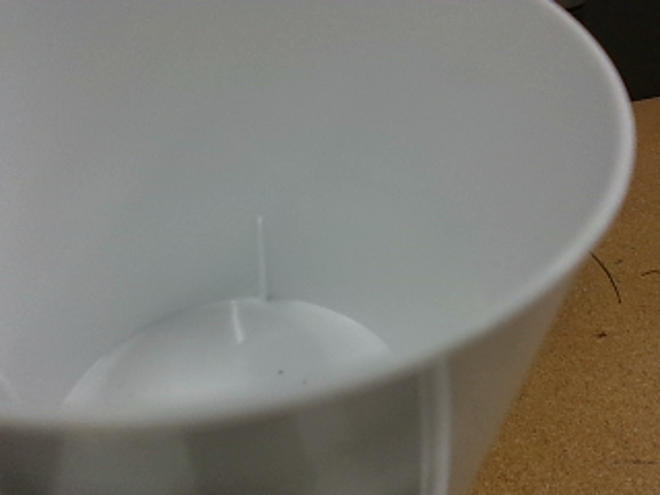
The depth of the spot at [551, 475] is 0.41 m.
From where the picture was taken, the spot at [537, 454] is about 0.43 m away.
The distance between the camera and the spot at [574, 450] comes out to 0.43 m.
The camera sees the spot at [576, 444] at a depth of 0.43 m.
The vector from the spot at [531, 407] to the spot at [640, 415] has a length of 0.08 m.
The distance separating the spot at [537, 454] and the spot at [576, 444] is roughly 0.03 m.
